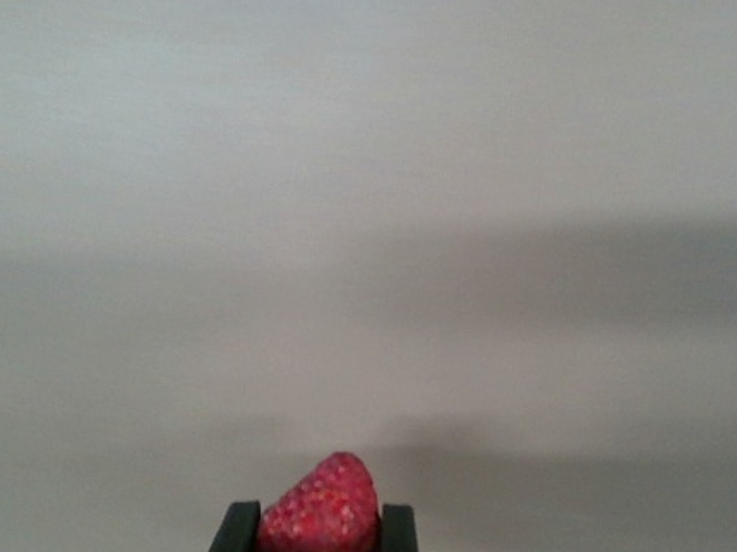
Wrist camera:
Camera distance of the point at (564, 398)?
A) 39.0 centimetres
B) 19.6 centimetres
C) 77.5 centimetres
B
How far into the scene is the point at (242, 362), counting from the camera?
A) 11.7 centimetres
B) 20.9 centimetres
B
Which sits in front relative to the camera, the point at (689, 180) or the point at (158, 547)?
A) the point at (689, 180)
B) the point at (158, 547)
A
